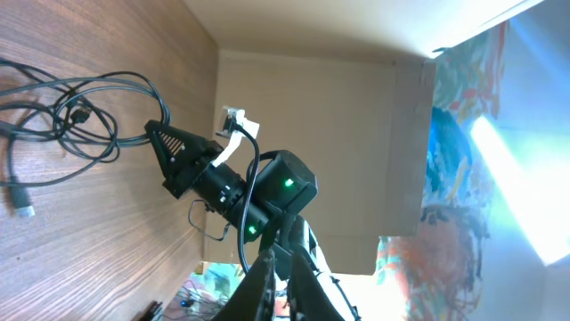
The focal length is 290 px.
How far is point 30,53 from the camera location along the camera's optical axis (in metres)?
0.32

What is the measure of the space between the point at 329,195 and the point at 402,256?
1.85 metres

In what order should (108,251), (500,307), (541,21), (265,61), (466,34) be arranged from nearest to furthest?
(108,251) < (466,34) < (265,61) < (541,21) < (500,307)

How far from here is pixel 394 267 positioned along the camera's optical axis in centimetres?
253.9

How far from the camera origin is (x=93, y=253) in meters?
0.46

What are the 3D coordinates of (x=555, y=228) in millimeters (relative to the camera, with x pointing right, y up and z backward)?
(1672, -416, -1772)

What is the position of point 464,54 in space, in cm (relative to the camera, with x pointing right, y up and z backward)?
(151.4, 90.2, -242.2)

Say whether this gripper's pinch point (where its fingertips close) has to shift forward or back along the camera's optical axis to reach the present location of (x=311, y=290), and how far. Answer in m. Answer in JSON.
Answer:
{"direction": "back", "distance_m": 0.030}

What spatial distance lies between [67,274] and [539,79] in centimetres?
324.9

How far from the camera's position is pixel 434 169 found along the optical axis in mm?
2489

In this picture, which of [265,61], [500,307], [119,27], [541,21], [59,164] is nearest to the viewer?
[59,164]

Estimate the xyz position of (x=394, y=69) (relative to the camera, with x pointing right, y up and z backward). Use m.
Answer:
(0.387, 0.329, -1.027)

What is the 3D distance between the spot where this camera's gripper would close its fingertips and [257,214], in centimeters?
28.1

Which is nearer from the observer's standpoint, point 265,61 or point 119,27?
point 119,27

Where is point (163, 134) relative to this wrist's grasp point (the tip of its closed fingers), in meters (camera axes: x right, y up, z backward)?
(-0.159, 0.069, -0.283)

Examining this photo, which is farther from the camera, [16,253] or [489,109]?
[489,109]

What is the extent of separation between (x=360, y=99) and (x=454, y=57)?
1.93 meters

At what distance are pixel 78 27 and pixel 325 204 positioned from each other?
0.87m

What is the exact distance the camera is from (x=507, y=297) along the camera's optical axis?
251.5 cm

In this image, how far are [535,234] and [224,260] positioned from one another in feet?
6.41

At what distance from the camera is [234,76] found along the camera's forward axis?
104.6 cm

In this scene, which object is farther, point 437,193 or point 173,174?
point 437,193

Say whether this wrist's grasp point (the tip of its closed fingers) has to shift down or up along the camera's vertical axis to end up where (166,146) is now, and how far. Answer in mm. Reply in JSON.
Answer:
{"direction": "up", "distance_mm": 53}

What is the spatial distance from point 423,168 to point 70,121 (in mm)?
1031

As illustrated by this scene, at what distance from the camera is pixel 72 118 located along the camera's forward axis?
0.38 meters

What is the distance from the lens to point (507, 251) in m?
2.49

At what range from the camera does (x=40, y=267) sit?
35.6cm
